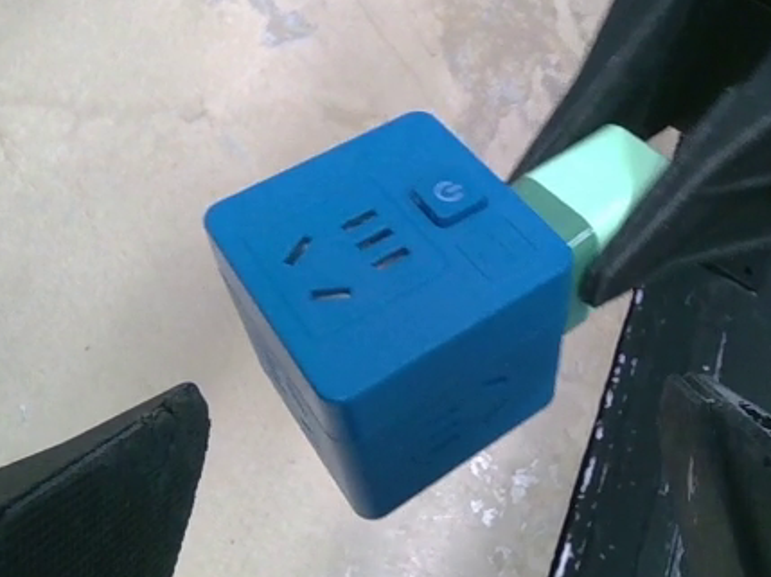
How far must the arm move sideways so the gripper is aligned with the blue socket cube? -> Left: 10 mm
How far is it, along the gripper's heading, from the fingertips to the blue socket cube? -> 20 mm
